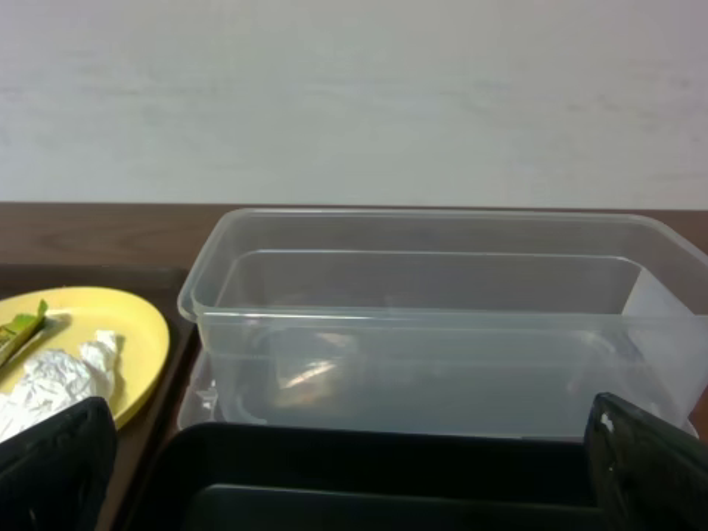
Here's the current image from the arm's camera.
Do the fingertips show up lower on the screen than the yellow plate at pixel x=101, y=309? Yes.
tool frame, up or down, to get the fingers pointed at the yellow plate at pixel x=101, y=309 In the end effector's frame, the vertical direction toward the yellow plate at pixel x=101, y=309 is down.
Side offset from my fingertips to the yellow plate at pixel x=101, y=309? The off-center distance of the yellow plate at pixel x=101, y=309 from the gripper centerline is 20.1 cm to the left.
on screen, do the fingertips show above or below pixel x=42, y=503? In the photo, the fingertips are above pixel x=42, y=503.
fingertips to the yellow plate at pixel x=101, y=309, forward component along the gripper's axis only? Along where the gripper points, the separation between its tips and the yellow plate at pixel x=101, y=309 is 27.0 cm.
